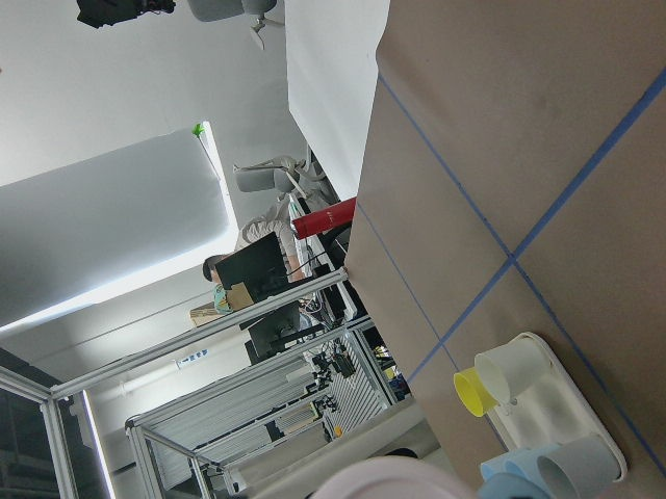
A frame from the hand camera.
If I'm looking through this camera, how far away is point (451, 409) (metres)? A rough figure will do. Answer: approx. 1.13m
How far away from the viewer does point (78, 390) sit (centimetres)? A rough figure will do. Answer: approx. 132cm
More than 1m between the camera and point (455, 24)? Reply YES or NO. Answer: NO
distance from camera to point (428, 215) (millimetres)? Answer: approx. 872mm
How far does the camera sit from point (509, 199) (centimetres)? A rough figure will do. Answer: approx. 64cm
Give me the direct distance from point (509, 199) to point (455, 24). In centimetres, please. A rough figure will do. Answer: approx. 23cm
